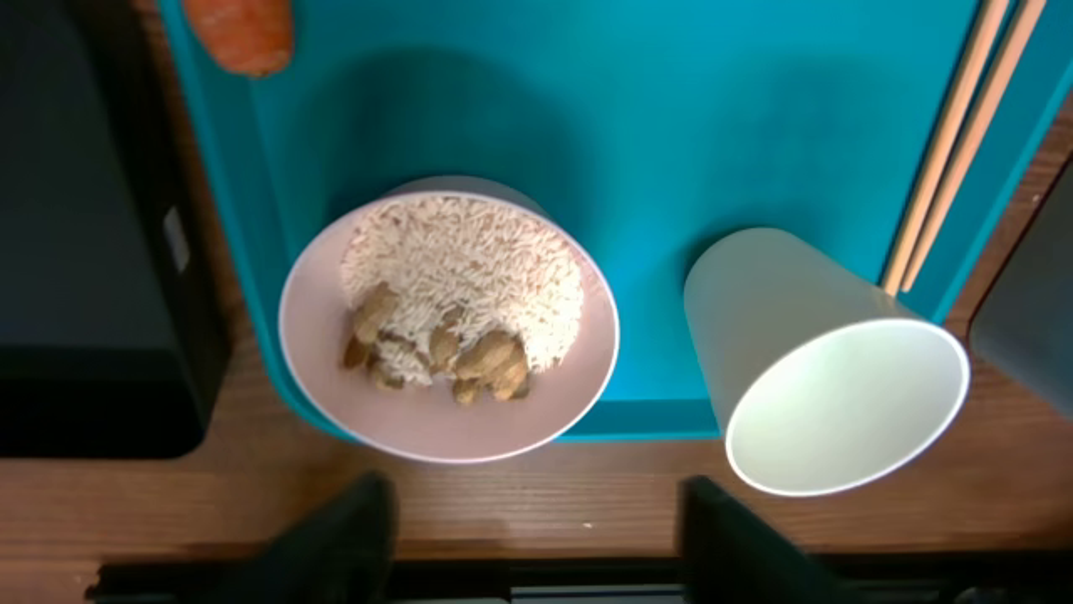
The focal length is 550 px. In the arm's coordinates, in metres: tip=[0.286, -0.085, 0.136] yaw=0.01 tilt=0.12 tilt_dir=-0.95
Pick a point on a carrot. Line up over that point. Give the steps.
Carrot: at (243, 27)
Spot straight below the gripper: (513, 217)
Error right in the picture ≈ -0.076 m
Error up in the picture ≈ 0.064 m
Picture right, in the arm's axes = (cos(yaw), sin(yaw)) = (cos(0.01), sin(0.01)) = (1.000, 0.010)
Picture up, in the arm's axes = (-sin(yaw), cos(yaw)) = (-0.010, 1.000)
Move = error right * picture right + error up * picture up = -0.076 * (1.000, 0.010) + 0.064 * (-0.010, 1.000) = (-0.077, 0.063) m
Target = tip + move = (0.286, -0.085) + (-0.077, 0.063) = (0.209, -0.022) m
Length of the move = sqrt((-0.077)^2 + 0.063^2) = 0.099 m
Already lined up (within 0.02 m)? 0.099 >= 0.02, so no
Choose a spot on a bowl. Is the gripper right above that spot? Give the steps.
Bowl: at (411, 421)
Spot straight below the gripper: (513, 217)
Error right in the picture ≈ -0.045 m
Error up in the picture ≈ -0.085 m
Picture right, in the arm's axes = (cos(yaw), sin(yaw)) = (cos(0.01), sin(0.01)) = (1.000, 0.010)
Picture up, in the arm's axes = (-sin(yaw), cos(yaw)) = (-0.010, 1.000)
Move = error right * picture right + error up * picture up = -0.045 * (1.000, 0.010) + (-0.085) * (-0.010, 1.000) = (-0.044, -0.085) m
Target = tip + move = (0.286, -0.085) + (-0.044, -0.085) = (0.242, -0.170) m
Length of the move = sqrt((-0.044)^2 + (-0.085)^2) = 0.096 m
Lined up (within 0.02 m)? 0.096 >= 0.02, so no
